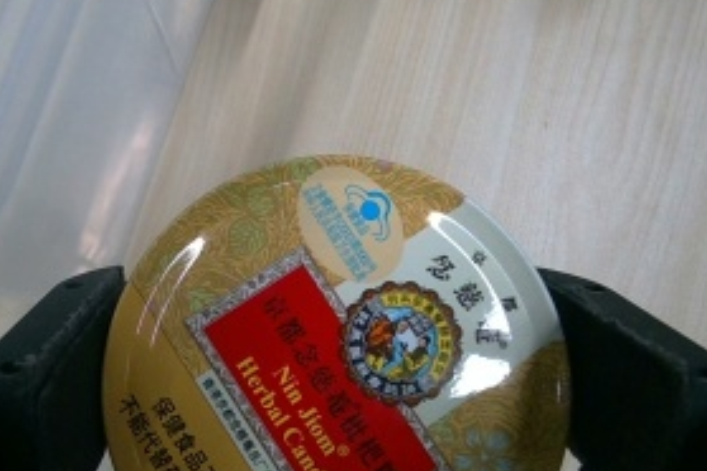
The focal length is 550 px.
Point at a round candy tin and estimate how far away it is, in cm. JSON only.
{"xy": [338, 398], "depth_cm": 7.8}
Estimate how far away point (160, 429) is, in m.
0.08
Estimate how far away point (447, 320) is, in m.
0.08
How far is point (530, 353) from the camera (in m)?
0.08
